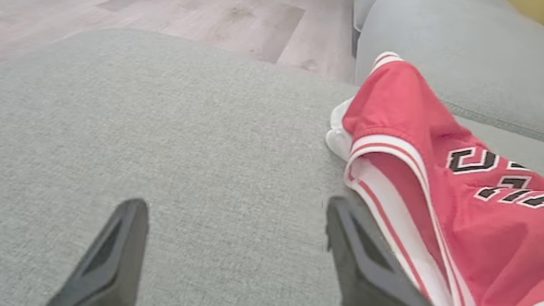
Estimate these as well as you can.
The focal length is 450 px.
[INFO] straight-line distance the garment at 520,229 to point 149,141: 242 millimetres
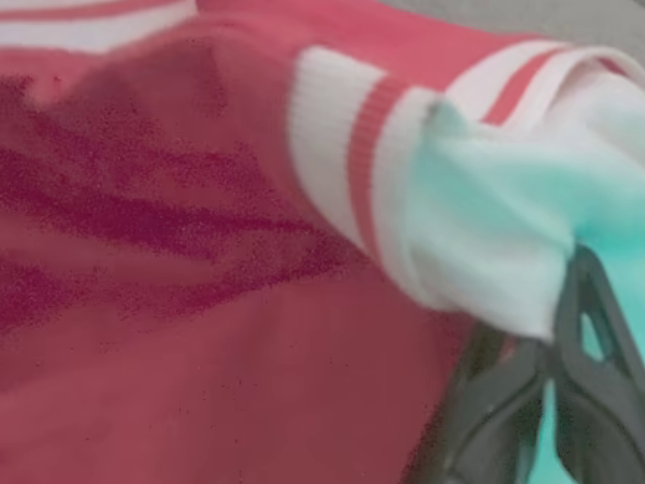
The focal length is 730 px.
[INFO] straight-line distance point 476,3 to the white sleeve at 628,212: 172 millimetres
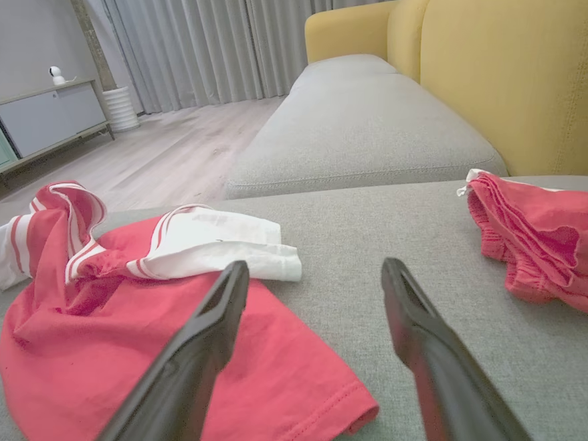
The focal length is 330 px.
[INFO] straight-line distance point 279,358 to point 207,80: 3992 millimetres
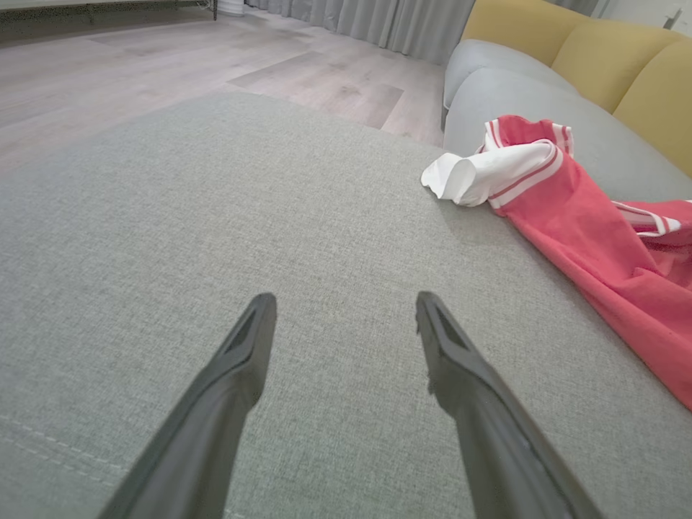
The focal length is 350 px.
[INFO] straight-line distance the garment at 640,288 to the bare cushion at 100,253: 355 millimetres
